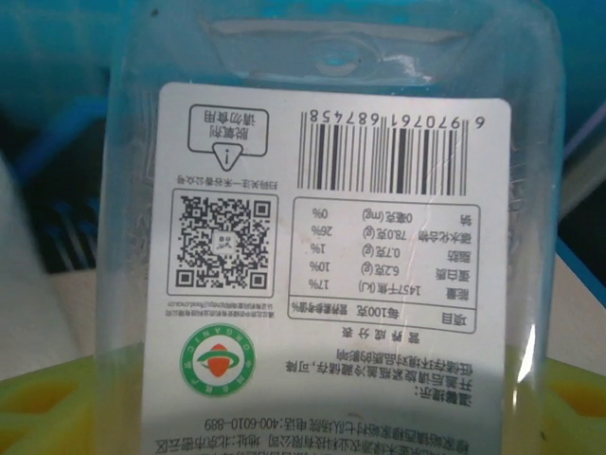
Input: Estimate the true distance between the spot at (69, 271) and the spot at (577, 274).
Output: The distance separating the spot at (69, 271) and the spot at (577, 274) is roughly 88.2 centimetres.
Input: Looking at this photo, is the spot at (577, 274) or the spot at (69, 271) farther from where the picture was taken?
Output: Of the spot at (577, 274) and the spot at (69, 271), the camera is farther from the spot at (577, 274).
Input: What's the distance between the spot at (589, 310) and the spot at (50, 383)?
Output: The segment joining the spot at (589, 310) and the spot at (50, 383) has a length of 80.8 centimetres.
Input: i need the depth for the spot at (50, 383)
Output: The z-distance from the camera to the spot at (50, 383) is 6.8 centimetres.
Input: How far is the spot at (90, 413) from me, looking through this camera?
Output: The spot at (90, 413) has a depth from the camera of 6.0 centimetres.
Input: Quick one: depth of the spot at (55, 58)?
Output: The spot at (55, 58) has a depth from the camera of 30.9 centimetres.
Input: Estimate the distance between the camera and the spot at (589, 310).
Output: The spot at (589, 310) lies at roughly 64.4 centimetres from the camera.
